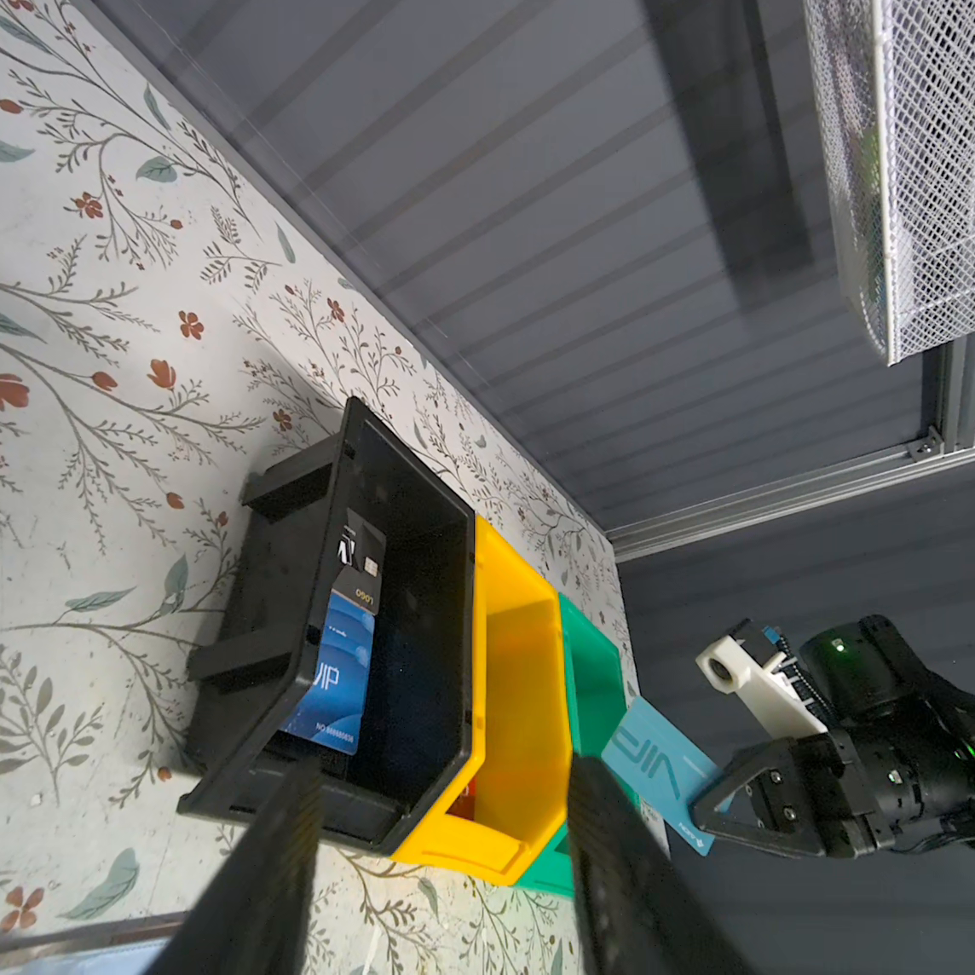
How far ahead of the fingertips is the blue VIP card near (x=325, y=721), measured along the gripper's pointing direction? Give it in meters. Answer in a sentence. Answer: Depth-wise, along the approach, the blue VIP card near (x=325, y=721) lies in front of the fingers by 0.143 m.
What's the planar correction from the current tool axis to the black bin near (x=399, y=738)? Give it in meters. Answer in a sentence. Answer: The in-plane displacement from the gripper axis to the black bin near (x=399, y=738) amounts to 0.022 m left and 0.174 m down.
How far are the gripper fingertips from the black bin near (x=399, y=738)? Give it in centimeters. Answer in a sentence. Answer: The black bin near (x=399, y=738) is located 23.0 cm from the end effector's fingertips.
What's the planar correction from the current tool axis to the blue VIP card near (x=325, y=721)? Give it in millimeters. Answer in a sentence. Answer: To line the gripper up with the blue VIP card near (x=325, y=721) in its own frame, it should move 58 mm left and 153 mm down.
